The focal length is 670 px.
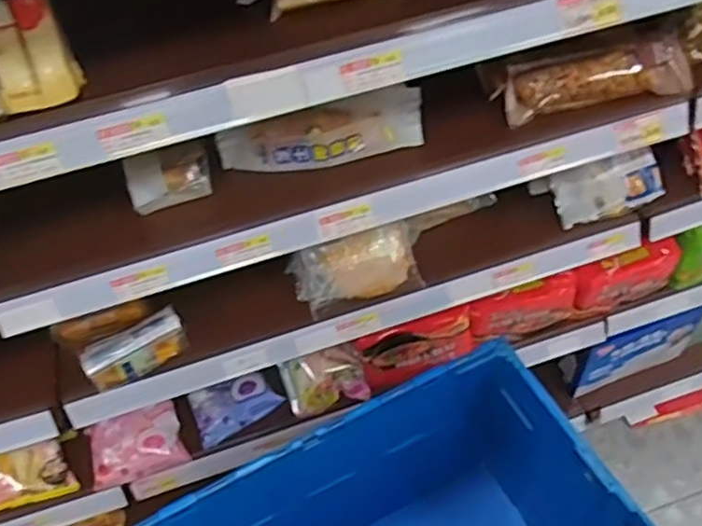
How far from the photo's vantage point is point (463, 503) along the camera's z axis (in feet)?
3.280

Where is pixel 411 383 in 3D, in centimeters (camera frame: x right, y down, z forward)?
(7.6, 15.3, 85.5)

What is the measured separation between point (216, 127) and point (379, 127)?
24.0cm

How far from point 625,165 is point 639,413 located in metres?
0.723

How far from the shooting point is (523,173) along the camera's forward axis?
33.41 inches

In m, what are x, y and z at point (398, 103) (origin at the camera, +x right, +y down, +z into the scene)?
(0.057, -0.192, 0.814)

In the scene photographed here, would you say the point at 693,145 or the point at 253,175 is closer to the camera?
the point at 253,175

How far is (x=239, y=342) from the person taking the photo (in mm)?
941

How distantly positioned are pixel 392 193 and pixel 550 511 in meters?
0.498

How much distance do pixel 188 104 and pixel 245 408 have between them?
2.060ft

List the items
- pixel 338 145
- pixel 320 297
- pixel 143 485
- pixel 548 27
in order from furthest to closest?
pixel 143 485, pixel 320 297, pixel 338 145, pixel 548 27

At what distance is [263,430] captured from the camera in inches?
44.03

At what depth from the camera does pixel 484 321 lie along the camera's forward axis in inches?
43.73

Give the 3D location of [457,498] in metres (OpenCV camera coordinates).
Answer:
(0.158, 0.347, 0.995)

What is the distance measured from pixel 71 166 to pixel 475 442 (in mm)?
650

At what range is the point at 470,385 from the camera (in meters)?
0.900

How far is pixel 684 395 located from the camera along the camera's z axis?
4.860 feet

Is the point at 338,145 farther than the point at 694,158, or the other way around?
the point at 694,158

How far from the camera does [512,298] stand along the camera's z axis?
3.600ft

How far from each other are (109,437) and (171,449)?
10.1cm

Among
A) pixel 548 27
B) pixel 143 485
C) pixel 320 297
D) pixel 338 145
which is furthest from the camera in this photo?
pixel 143 485

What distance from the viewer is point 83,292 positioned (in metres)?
0.756

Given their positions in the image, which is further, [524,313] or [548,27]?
[524,313]
